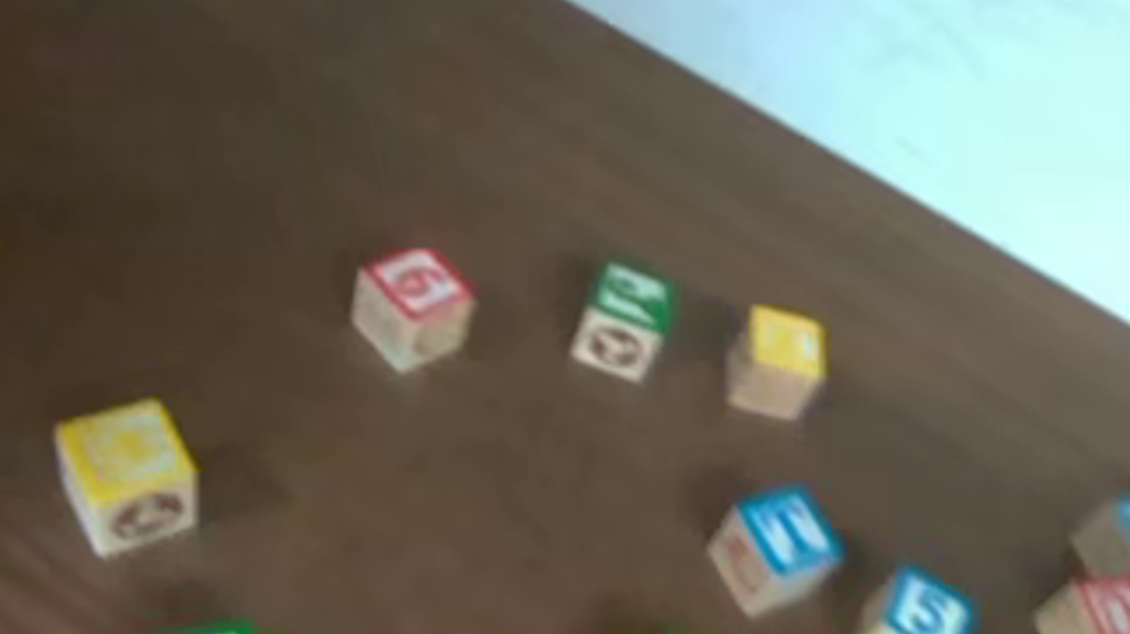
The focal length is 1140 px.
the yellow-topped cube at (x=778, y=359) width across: 38 mm
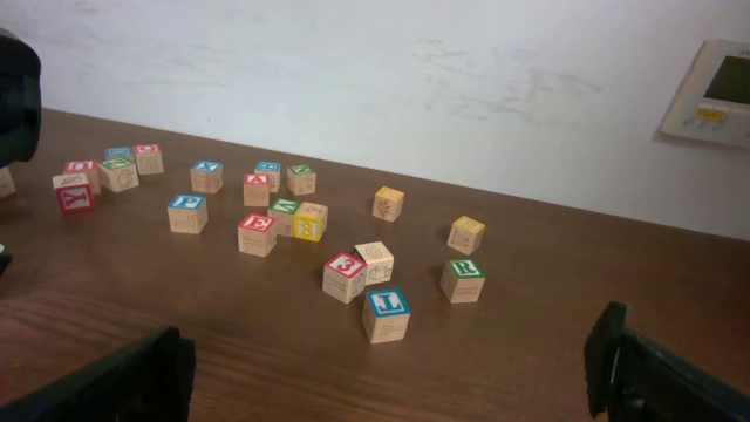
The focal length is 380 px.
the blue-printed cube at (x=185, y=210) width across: 38 mm
